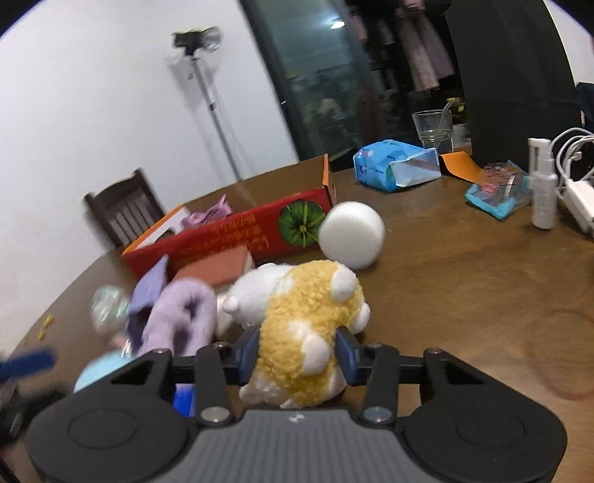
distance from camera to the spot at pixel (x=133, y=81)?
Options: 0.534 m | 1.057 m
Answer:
1.057 m
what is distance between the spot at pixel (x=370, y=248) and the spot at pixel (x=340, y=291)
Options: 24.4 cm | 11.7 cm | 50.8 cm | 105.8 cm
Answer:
11.7 cm
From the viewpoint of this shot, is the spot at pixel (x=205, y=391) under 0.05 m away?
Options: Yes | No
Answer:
No
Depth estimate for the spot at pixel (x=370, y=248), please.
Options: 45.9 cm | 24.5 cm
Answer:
24.5 cm
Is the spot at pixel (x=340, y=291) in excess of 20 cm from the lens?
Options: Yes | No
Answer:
No
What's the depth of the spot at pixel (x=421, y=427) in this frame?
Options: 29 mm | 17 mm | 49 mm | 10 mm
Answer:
49 mm
